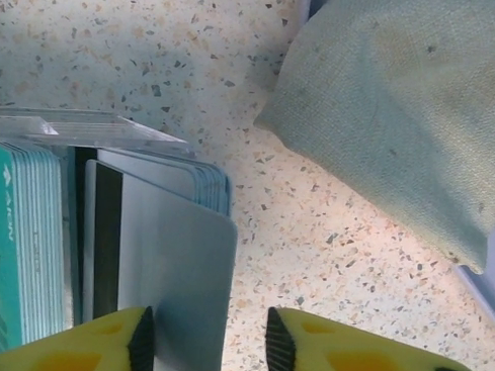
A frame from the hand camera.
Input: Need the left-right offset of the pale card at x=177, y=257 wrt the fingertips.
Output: Left by 0.7 cm
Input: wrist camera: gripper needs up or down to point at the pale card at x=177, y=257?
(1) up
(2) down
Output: (1) up
